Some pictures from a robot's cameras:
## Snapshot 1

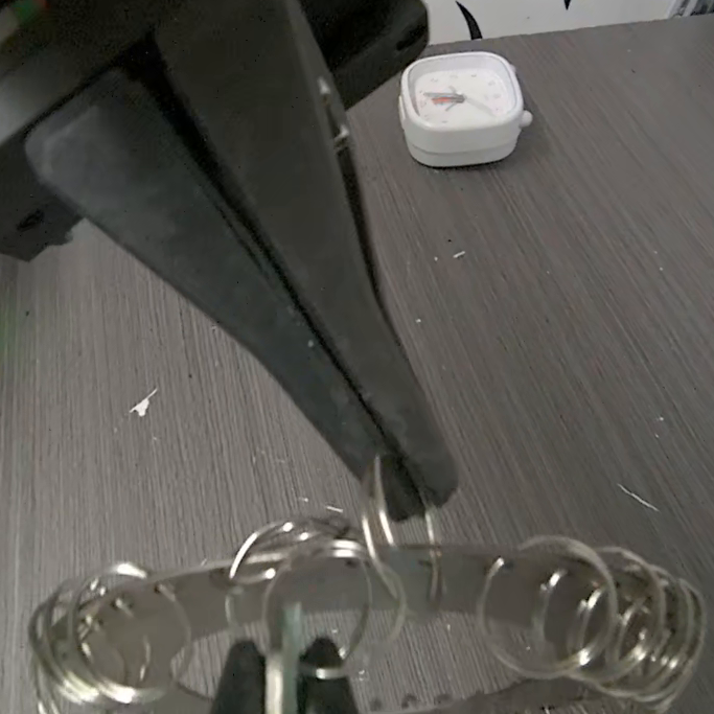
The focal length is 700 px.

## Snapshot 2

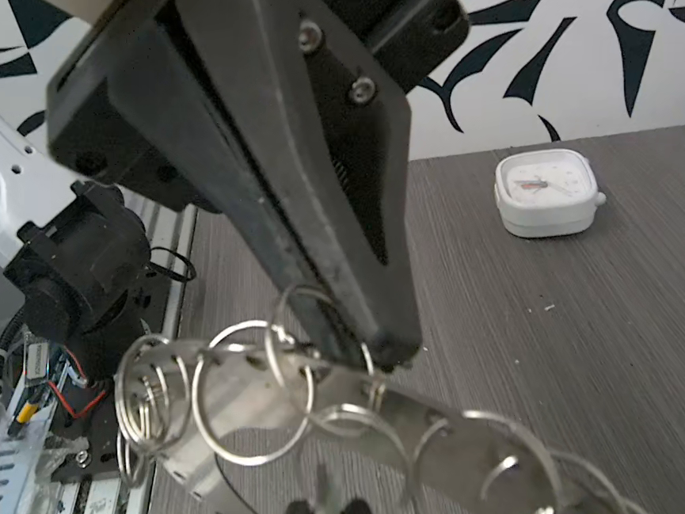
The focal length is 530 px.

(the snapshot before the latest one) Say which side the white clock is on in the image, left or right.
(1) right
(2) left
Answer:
(1) right
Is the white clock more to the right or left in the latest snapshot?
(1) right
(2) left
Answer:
(1) right
